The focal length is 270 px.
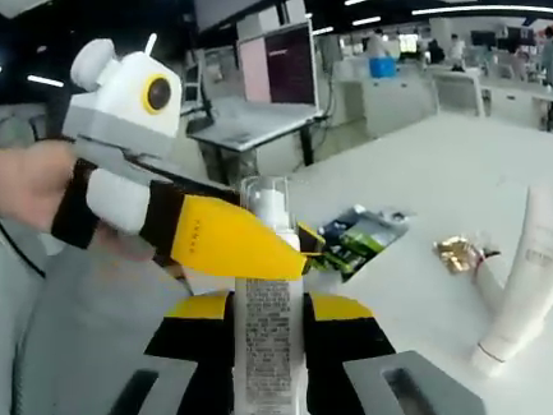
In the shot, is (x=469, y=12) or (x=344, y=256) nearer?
(x=344, y=256)

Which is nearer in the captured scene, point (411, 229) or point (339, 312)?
point (339, 312)

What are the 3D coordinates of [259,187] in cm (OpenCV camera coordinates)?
(-0.8, -1.0, 13.2)

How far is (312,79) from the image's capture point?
61.2 centimetres

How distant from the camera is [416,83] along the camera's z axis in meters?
2.102

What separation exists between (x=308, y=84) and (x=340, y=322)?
25.50 inches

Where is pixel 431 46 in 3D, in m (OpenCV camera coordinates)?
(2.952, -2.910, 3.801)

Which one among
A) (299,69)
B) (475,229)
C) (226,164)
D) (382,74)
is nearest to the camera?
(475,229)

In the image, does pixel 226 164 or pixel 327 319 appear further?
pixel 226 164

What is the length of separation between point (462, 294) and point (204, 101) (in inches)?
58.96

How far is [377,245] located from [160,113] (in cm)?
33.7

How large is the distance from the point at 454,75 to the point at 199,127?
1.782 metres

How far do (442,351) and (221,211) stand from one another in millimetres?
263

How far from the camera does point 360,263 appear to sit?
35.6cm

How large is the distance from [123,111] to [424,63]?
17.691 feet

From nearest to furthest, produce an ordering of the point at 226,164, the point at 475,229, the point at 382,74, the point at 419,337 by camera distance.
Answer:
the point at 419,337 < the point at 475,229 < the point at 226,164 < the point at 382,74

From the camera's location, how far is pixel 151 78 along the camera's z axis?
0.478 ft

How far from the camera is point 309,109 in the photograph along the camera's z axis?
2.148 ft

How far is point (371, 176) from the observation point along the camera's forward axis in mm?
592

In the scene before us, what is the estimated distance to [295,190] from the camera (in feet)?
1.969

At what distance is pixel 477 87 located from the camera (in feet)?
4.333

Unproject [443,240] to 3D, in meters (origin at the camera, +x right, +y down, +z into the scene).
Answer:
(0.252, 0.057, 0.353)

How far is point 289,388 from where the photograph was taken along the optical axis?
8.7cm
